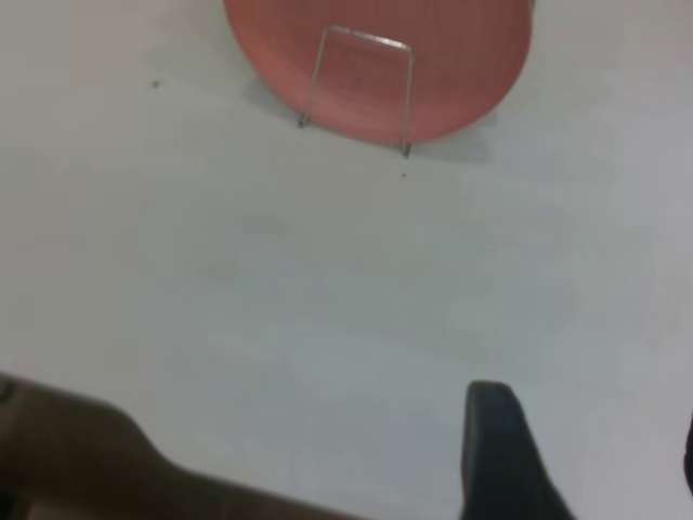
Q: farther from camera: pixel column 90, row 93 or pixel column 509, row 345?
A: Pixel column 90, row 93
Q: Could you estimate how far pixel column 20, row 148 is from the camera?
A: About 490 millimeters
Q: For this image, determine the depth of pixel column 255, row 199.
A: About 486 millimeters
